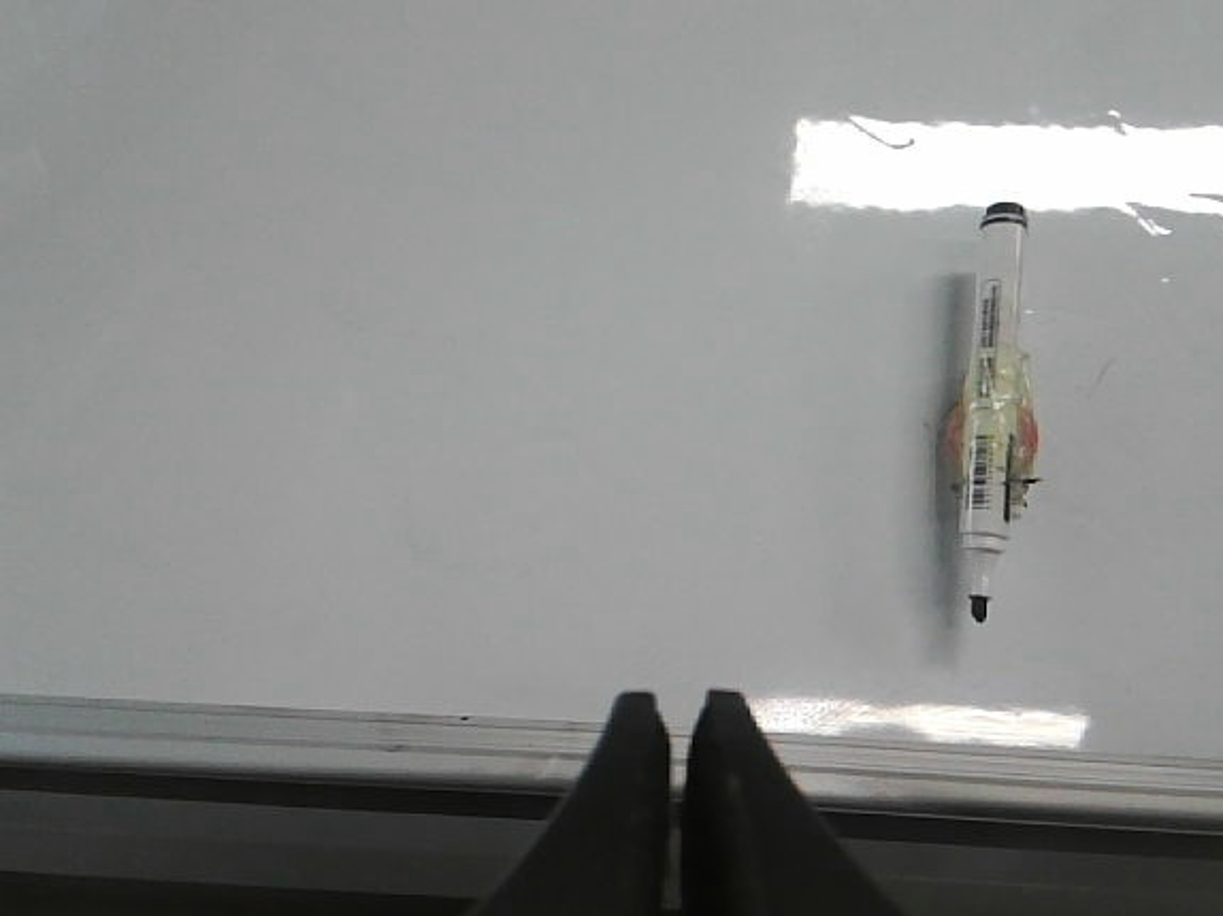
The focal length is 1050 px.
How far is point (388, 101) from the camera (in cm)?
38.0
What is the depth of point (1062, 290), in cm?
36.7
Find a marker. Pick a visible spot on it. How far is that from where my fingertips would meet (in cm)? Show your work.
Where the fingertips would meet: at (679, 767), depth ≈ 11.6 cm
Marker: at (996, 395), depth ≈ 32.8 cm
Forward = object depth - fingertip depth = 32.8 - 11.6 = 21.2 cm
Right of the fingertips ≈ 9.8 cm
Down from the fingertips ≈ -5.6 cm
Straight-line distance = √(forward² + right² + down²) = √(21.2² + 9.8² + (-5.6)²) = 24.0 cm
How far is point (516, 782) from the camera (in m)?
0.32
